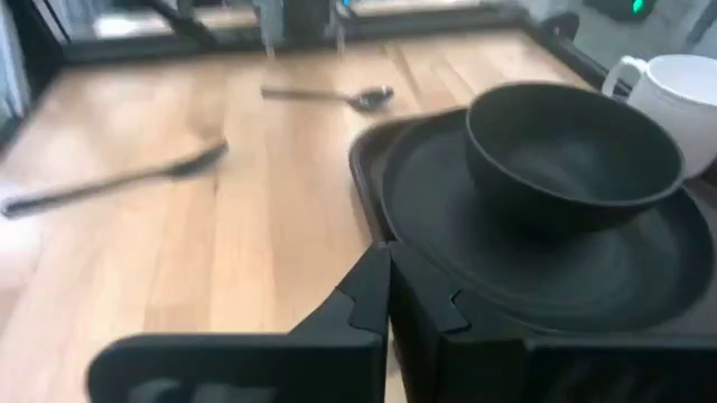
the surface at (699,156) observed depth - 31 centimetres
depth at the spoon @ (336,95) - 45 centimetres
